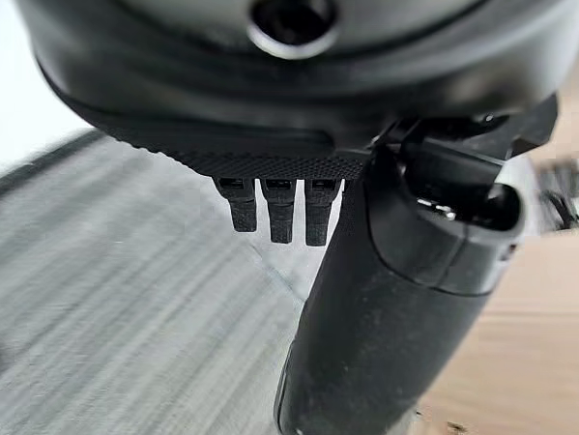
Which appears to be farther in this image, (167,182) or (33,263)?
(167,182)

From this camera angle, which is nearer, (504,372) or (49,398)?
(49,398)

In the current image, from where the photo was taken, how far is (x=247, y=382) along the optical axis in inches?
26.64

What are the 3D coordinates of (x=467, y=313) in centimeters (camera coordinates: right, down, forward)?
(3.8, 2.0, 6.0)

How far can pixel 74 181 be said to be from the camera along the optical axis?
55.9 centimetres

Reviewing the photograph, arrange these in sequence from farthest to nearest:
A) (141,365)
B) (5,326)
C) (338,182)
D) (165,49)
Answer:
(141,365)
(5,326)
(338,182)
(165,49)

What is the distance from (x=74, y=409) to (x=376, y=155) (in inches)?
26.22

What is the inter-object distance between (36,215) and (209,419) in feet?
1.66

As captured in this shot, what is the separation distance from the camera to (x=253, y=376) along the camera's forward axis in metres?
0.69

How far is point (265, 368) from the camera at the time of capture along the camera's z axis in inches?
27.91

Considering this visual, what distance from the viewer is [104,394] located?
52.6 cm

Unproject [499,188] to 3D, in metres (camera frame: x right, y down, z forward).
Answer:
(0.043, -0.006, 0.059)

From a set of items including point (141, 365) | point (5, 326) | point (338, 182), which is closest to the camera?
point (338, 182)

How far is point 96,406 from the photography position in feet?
1.69

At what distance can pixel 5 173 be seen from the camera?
1.598 ft

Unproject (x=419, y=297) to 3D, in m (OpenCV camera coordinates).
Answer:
(0.027, 0.016, 0.058)

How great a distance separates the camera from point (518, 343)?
59.5 cm

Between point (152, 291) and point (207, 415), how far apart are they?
28.6cm

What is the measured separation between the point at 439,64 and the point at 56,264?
25.30 inches

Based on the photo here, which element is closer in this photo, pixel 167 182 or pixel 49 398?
pixel 49 398

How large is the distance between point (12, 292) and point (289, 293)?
21.21 inches

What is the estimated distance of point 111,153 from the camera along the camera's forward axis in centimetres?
60.1

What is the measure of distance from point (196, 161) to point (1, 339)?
60.1cm
